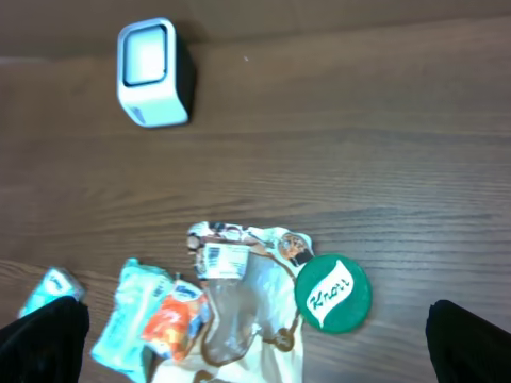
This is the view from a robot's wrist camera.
**Could you check if the green Knorr lid is to the left or right of the white scanner in this image?**
right

**To get to the green Knorr lid in this view, which way must the teal packet slide, left or right?**
right

**Does the green Knorr lid have to move farther from or closer to the camera to get to the white scanner?**
farther

**Does the green Knorr lid come in wider than 100 millimeters?**
Nope

**In the image, to move the green Knorr lid to the white scanner, is the direction down or up?**
up

**On screen, must the white scanner move down or up to reach the teal packet?**
down

